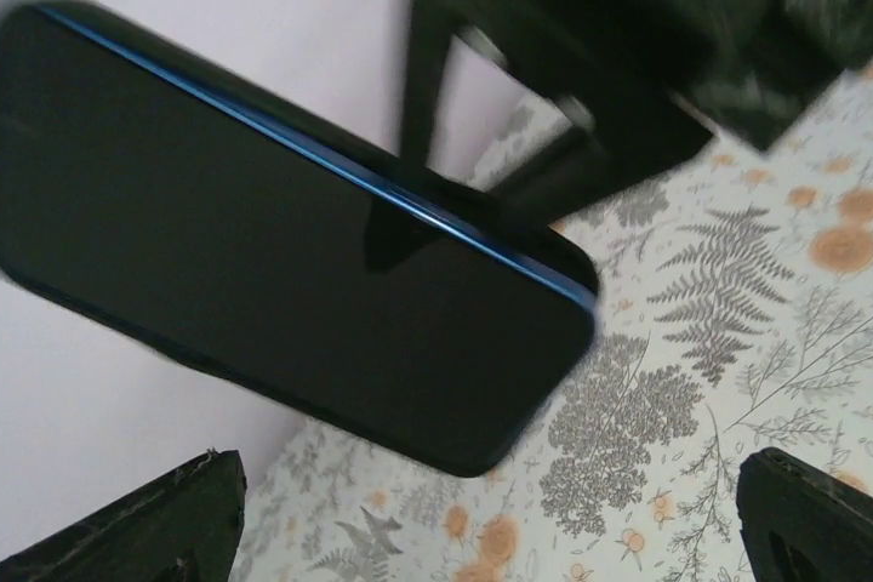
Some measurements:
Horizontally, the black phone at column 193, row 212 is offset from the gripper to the left.
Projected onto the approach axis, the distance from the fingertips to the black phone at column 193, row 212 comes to 44mm.
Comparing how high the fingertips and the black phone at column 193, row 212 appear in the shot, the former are lower.
